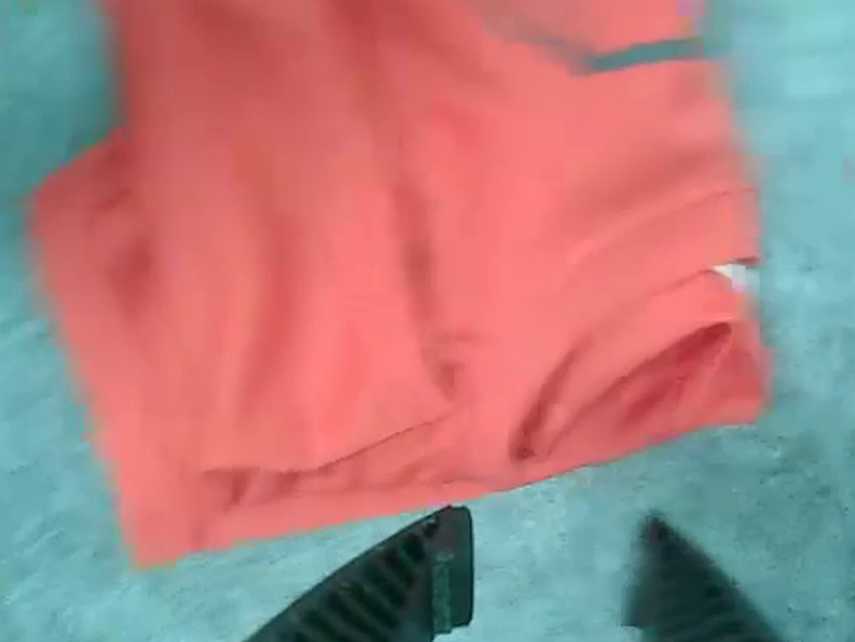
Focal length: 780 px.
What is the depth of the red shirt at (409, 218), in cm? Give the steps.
Actual span ≈ 18.6 cm
Endpoints: (47, 293), (740, 151)
Apparent span = √((740 − 47)² + (293 − 151)²) = 707 px
Depth = focal length × actual span ÷ apparent span = 780 × 18.6 ÷ 707 = 20.5 cm
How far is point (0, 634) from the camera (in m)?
0.212
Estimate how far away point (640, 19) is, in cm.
20.2
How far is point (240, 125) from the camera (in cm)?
19.9
